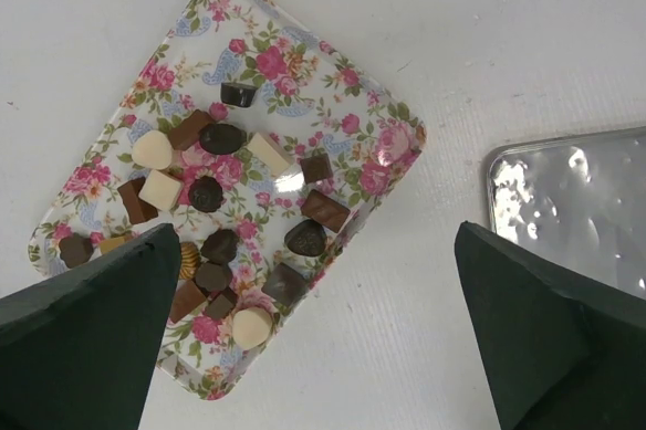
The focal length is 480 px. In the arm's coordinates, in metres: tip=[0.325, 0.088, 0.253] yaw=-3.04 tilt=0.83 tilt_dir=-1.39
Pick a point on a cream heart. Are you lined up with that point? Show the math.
Cream heart: pixel (251, 327)
Where the gripper would land if lowered straight down: (348, 181)
Offset right in the picture ≈ -0.077 m
Offset up in the picture ≈ -0.117 m
Picture right, in the arm's axes = (cos(yaw), sin(yaw)) = (cos(-3.04), sin(-3.04)) = (-0.995, -0.101)
Picture up, in the arm's axes = (-sin(yaw), cos(yaw)) = (0.101, -0.995)
Move = offset right × picture right + offset up × picture up = -0.077 × (-0.995, -0.101) + (-0.117) × (0.101, -0.995) = (0.065, 0.124) m
New position = tip + move = (0.325, 0.088) + (0.065, 0.124) = (0.390, 0.212) m
Distance to move = √(0.065² + 0.124²) = 0.140 m
Lined up (within 0.02 m)? 0.140 ≥ 0.02, so no
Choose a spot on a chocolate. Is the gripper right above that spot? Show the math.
Chocolate: pixel (206, 193)
Where the gripper would land if lowered straight down: (348, 181)
Offset right in the picture ≈ -0.112 m
Offset up in the picture ≈ -0.009 m
Picture right, in the arm's axes = (cos(yaw), sin(yaw)) = (cos(-3.04), sin(-3.04)) = (-0.995, -0.101)
Picture up, in the arm's axes = (-sin(yaw), cos(yaw)) = (0.101, -0.995)
Move = offset right × picture right + offset up × picture up = -0.112 × (-0.995, -0.101) + (-0.009) × (0.101, -0.995) = (0.111, 0.020) m
New position = tip + move = (0.325, 0.088) + (0.111, 0.020) = (0.436, 0.108) m
Distance to move = √(0.111² + 0.020²) = 0.113 m
Lined up (within 0.02 m)? 0.113 ≥ 0.02, so no
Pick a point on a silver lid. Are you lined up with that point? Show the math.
Silver lid: pixel (627, 206)
Where the gripper would land if lowered straight down: (348, 181)
Offset right in the picture ≈ 0.215 m
Offset up in the picture ≈ -0.019 m
Picture right, in the arm's axes = (cos(yaw), sin(yaw)) = (cos(-3.04), sin(-3.04)) = (-0.995, -0.101)
Picture up, in the arm's axes = (-sin(yaw), cos(yaw)) = (0.101, -0.995)
Move = offset right × picture right + offset up × picture up = 0.215 × (-0.995, -0.101) + (-0.019) × (0.101, -0.995) = (-0.216, -0.003) m
New position = tip + move = (0.325, 0.088) + (-0.216, -0.003) = (0.109, 0.085) m
Distance to move = √((-0.216)² + (-0.003)²) = 0.216 m
Lined up (within 0.02 m)? 0.216 ≥ 0.02, so no
